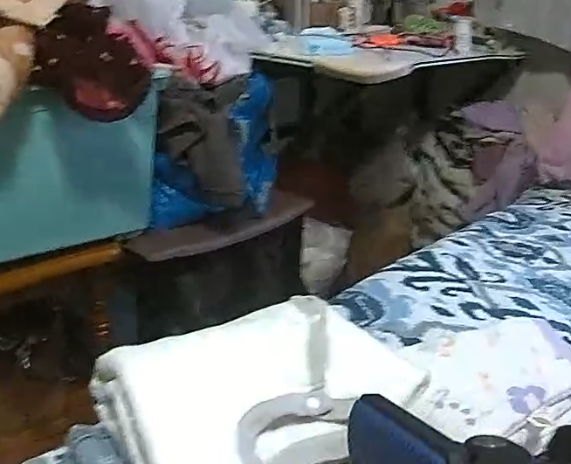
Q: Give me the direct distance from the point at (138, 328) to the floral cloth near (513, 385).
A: 0.80 metres
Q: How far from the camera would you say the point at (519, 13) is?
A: 1.74 metres
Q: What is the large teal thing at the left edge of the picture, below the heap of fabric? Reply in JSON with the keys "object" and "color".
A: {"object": "storage bin", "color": "teal"}
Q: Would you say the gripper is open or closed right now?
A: It looks open.
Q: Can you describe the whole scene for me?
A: This is a cluttered room with a bed or similar surface covered in blue and white patterned fabric, and a folded white cloth in the foreground near the gripper. Behind it are a teal bin heaped with fabric, blue bags on a dark piece of furniture, and a table scattered with small items. More clothes or fabrics are piled up on the right.
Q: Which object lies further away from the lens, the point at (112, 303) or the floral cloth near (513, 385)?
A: The point at (112, 303)
